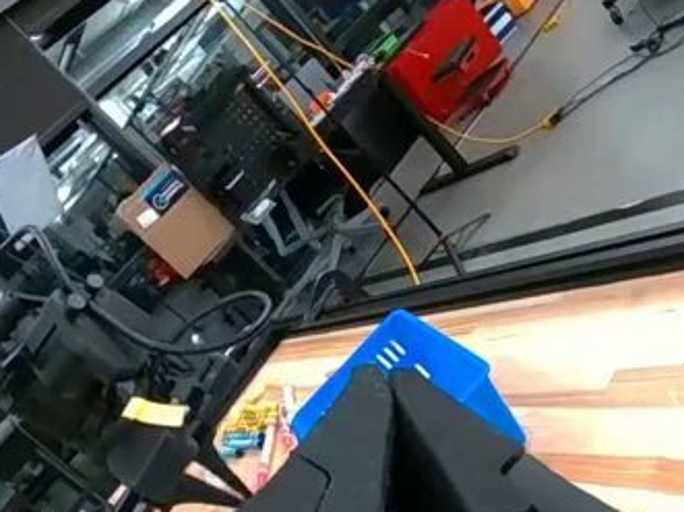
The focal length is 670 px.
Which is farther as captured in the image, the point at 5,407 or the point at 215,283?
the point at 215,283

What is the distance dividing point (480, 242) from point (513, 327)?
2.324m

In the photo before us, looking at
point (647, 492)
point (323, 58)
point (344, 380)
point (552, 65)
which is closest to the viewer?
point (647, 492)

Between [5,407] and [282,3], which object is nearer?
[5,407]

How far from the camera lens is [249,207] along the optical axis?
243.8 centimetres

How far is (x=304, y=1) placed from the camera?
14.559 ft

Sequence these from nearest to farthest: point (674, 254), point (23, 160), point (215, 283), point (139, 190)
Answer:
point (674, 254), point (139, 190), point (215, 283), point (23, 160)

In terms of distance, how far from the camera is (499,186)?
3026 mm

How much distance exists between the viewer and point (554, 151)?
9.452 ft

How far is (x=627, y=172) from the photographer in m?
2.315

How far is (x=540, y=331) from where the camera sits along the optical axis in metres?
0.438

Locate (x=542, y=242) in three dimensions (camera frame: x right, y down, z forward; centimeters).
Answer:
(70.4, -4.5, 237.5)

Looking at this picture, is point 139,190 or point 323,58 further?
point 323,58

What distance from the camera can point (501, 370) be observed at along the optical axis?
435 millimetres

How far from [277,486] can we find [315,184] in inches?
120.98

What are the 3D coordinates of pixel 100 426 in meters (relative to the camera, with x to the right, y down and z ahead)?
(-0.175, 0.123, 0.475)

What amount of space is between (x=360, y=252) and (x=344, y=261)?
135mm

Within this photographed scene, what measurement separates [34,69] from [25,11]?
0.920 feet

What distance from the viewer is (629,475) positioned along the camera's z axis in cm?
30.2

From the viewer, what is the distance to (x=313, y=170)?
2954mm

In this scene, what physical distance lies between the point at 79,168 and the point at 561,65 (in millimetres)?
2600

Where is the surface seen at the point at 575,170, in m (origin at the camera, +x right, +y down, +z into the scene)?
(0.896, -0.328, 2.602)

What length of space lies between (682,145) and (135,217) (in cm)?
184.7
